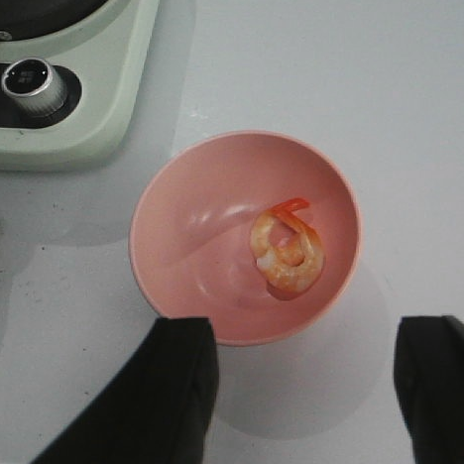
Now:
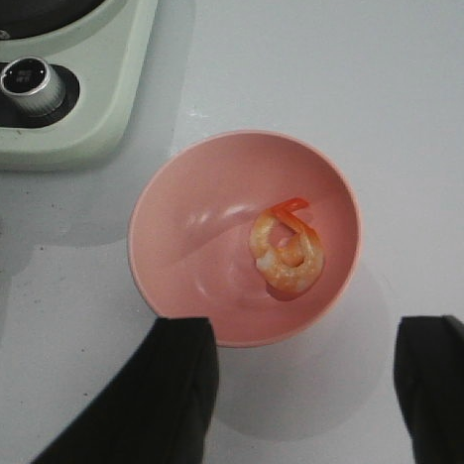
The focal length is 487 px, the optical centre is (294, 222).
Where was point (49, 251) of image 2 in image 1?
[50, 251]
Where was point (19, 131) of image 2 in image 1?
[21, 131]
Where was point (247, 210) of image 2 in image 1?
[247, 210]
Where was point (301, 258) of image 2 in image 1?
[302, 257]
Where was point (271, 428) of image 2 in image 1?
[271, 427]
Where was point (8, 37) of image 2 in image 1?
[10, 38]
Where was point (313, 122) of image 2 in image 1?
[314, 123]
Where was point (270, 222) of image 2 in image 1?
[270, 222]
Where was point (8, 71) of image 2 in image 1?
[10, 72]
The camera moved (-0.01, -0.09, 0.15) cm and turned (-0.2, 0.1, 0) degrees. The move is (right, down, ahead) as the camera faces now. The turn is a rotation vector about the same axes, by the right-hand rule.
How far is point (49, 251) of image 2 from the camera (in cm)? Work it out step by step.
Same point in image 1: (50, 251)
Lens distortion: small
Corrected for the turn = (50, 251) rotated by (0.2, -0.1, 0) degrees = (49, 249)
Disparity in y = 249 − 251 = -2 px, too small to triangulate
Depth ≈ 34.4 cm
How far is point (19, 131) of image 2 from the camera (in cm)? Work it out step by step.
Same point in image 1: (21, 131)
Lens distortion: small
Corrected for the turn = (21, 131) rotated by (0.2, -0.1, 0) degrees = (20, 129)
Disparity in y = 129 − 131 = -2 px, too small to triangulate
Depth ≈ 31.3 cm
